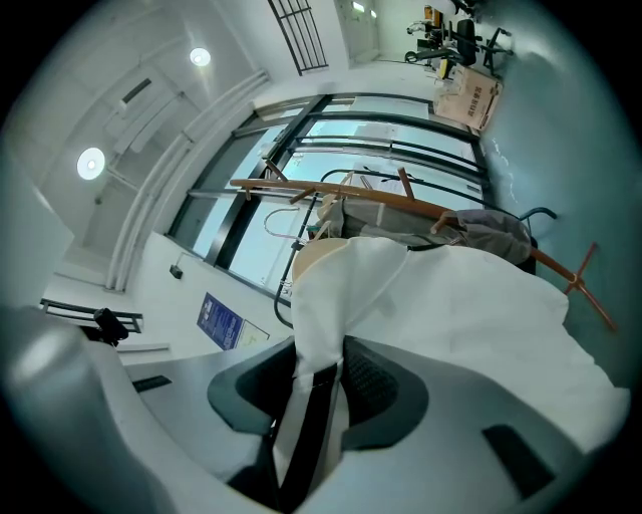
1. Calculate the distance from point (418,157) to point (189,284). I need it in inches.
About 100.9 in.
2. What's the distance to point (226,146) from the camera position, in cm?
251.0 cm or so.
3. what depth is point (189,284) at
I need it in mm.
Roughly 1111 mm from the viewpoint.
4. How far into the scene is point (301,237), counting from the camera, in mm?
Roughly 894 mm.
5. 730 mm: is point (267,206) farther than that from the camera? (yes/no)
yes
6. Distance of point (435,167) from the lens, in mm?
Approximately 1159 mm.
